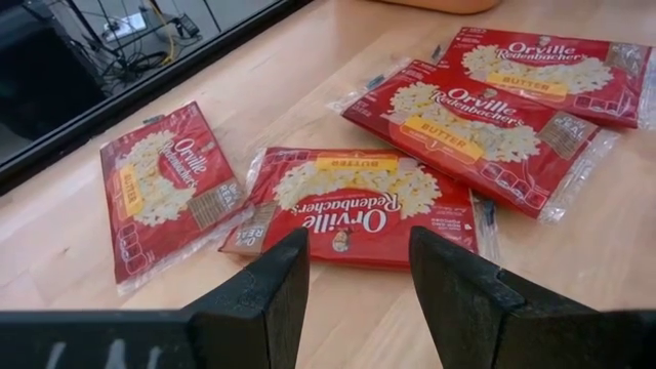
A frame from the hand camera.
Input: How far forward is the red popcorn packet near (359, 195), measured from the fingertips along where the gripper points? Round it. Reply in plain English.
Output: Approx. 12 centimetres.
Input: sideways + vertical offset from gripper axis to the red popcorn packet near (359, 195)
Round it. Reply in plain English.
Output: The gripper should go 1 centimetre to the right and 3 centimetres down.
